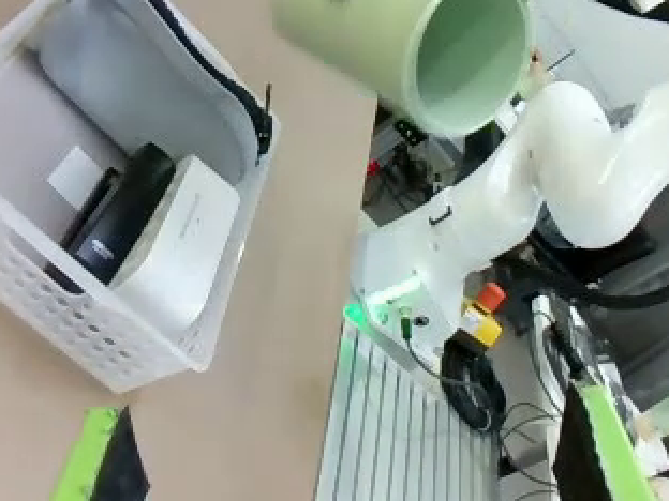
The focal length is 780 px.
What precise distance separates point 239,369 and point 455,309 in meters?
0.532

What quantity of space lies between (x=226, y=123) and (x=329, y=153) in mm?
324

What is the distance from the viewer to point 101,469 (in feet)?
0.386

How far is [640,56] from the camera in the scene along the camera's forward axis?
2964mm

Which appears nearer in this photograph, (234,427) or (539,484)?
(234,427)

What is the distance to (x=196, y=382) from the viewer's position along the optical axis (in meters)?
0.530

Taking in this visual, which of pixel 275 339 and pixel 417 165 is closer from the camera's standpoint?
pixel 275 339

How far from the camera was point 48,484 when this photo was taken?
0.395 meters

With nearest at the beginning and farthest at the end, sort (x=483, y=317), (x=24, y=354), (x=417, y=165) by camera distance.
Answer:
(x=24, y=354)
(x=483, y=317)
(x=417, y=165)

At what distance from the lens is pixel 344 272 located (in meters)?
0.767

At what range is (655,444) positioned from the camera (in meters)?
1.362

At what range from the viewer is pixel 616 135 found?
0.838m

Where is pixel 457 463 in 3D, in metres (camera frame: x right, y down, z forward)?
(0.172, 0.297, 1.047)

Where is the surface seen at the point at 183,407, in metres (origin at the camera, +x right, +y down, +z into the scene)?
(-0.100, 0.107, 0.510)

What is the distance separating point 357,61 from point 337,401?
56.1 cm

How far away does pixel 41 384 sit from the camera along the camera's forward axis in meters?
0.426

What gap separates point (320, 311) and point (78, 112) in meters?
0.278

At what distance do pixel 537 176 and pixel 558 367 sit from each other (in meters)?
0.415

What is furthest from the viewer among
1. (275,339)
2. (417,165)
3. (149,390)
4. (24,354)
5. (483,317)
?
(417,165)

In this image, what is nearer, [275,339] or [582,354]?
[275,339]

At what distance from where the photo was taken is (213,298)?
477 millimetres

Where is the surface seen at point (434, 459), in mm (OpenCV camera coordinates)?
(132, 277, 1001)

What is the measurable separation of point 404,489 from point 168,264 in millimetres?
573
